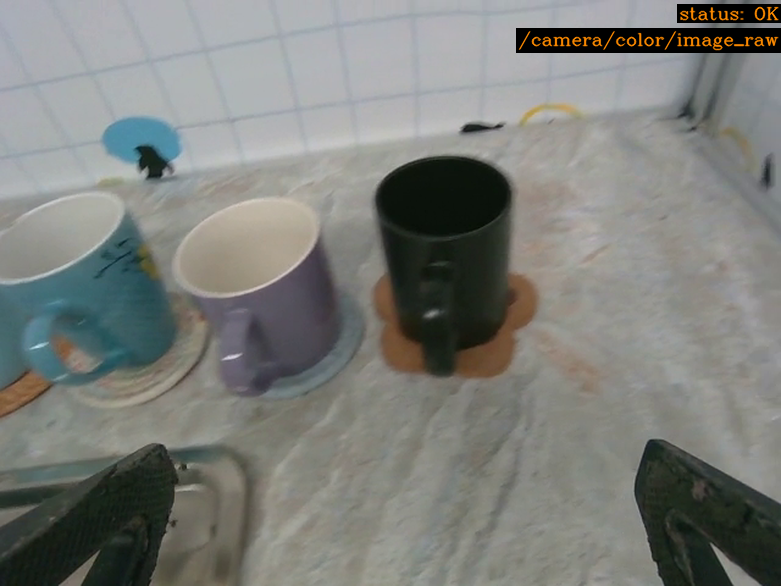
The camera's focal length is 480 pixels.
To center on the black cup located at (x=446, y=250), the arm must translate right.
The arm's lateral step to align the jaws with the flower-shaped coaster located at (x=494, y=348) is 6.0 cm right.
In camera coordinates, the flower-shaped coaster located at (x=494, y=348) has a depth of 31.0 cm.
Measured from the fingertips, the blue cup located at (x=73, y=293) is 25.1 cm away.
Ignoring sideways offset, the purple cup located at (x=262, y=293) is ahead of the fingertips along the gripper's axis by 15.6 cm.
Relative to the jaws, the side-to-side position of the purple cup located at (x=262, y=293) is 7.4 cm left.
